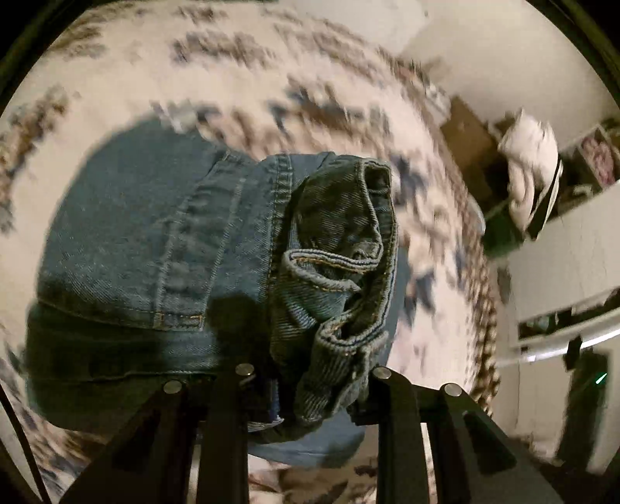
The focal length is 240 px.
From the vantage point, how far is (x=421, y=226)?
0.976 ft

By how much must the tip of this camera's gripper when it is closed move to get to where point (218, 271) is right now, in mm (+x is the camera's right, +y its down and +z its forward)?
(-59, -29, 12)

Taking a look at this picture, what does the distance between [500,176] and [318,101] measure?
1.70m

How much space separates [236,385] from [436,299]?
272 millimetres

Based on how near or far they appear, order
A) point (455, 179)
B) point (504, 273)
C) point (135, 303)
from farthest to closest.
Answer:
point (504, 273), point (455, 179), point (135, 303)

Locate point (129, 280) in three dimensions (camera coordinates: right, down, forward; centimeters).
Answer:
(-11.3, 1.1, 11.5)

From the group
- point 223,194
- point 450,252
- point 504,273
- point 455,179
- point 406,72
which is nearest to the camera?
point 223,194

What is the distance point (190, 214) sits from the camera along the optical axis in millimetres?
146

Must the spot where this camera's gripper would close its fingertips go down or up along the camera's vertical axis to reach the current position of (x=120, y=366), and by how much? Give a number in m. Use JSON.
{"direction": "down", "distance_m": 0.028}

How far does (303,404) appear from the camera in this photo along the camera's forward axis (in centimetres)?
7.3

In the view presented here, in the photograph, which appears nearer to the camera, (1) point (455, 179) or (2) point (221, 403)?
(2) point (221, 403)

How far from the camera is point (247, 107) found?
0.23m

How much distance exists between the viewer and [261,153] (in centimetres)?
21.1

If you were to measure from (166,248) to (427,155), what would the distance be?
0.47 meters

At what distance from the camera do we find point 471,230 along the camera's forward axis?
388mm

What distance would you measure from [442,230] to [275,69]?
0.37 meters

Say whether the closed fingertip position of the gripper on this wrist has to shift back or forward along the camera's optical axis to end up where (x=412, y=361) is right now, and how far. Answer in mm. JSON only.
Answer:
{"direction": "forward", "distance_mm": 92}

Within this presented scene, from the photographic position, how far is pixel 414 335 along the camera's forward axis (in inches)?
9.18

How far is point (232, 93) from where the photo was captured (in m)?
0.22

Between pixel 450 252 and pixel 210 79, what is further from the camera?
pixel 450 252

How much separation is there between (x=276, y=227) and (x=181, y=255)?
0.07 metres

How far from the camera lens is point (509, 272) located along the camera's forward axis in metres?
1.77

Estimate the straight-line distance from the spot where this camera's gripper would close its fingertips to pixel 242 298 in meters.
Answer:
0.05

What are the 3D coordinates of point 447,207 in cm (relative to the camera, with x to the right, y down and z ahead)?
(23.7, -9.6, 36.0)

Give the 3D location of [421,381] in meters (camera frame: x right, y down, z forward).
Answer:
(0.124, 0.134, 0.222)

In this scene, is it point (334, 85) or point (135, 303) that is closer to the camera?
point (135, 303)

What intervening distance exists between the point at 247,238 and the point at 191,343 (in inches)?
3.06
